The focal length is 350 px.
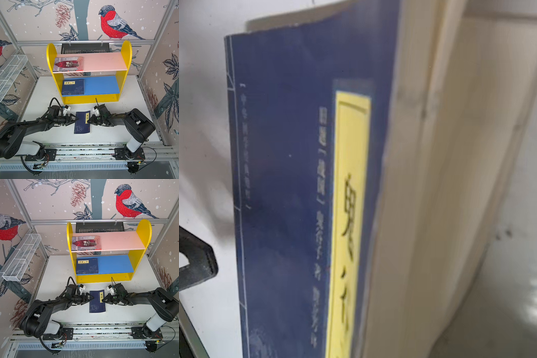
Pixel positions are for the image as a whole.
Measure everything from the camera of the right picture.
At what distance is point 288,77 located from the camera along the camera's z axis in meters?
0.109

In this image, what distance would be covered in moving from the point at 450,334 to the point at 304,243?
53 millimetres

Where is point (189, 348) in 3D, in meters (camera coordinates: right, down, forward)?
(-0.179, 0.170, 0.356)

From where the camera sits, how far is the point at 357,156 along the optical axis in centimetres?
8.2

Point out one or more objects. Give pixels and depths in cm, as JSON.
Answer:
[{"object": "book", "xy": [293, 210], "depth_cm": 11.6}]

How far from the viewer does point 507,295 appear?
0.228ft

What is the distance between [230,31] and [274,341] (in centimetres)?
12.8

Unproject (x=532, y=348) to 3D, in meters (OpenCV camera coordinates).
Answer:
(0.035, 0.032, 0.066)

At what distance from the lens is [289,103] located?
11.0 centimetres

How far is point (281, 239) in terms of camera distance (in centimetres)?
12.7

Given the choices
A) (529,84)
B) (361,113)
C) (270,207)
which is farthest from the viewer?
(270,207)

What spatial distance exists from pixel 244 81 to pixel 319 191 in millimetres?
59

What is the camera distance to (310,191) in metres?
0.105

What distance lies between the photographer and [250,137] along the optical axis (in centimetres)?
13.7

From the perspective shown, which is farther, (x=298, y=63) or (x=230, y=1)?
(x=230, y=1)

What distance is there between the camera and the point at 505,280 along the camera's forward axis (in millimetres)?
69

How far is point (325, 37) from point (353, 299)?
0.204ft

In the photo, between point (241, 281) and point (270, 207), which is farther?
point (241, 281)
